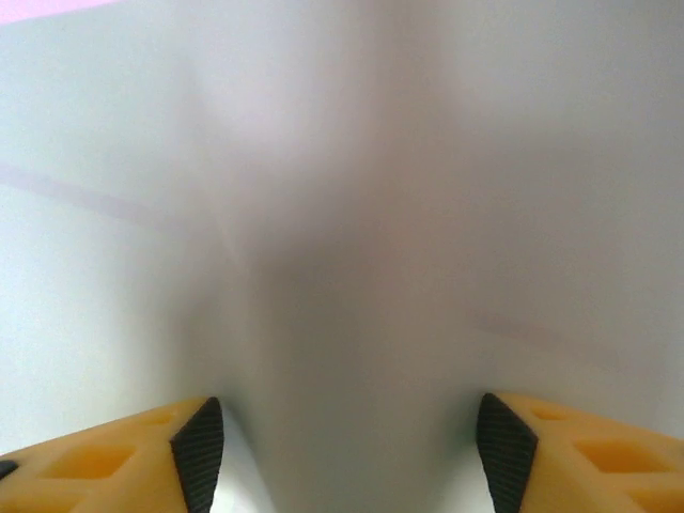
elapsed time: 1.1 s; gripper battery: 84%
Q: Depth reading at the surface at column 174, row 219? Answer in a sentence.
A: Along the camera's viewing axis, the surface at column 174, row 219 is 86mm out.
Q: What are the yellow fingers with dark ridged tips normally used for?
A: Gripping and holding objects.
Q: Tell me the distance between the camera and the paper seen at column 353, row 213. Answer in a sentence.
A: From the lens, the paper seen at column 353, row 213 is about 85mm away.
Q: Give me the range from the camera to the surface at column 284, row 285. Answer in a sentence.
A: The z-distance from the camera to the surface at column 284, row 285 is 88mm.
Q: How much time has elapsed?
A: 1.1 s
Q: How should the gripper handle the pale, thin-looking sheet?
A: Gently, to avoid creasing it.
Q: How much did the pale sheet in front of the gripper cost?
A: Can't tell from the photo.
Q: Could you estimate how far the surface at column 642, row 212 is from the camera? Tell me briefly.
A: The depth of the surface at column 642, row 212 is 83mm.
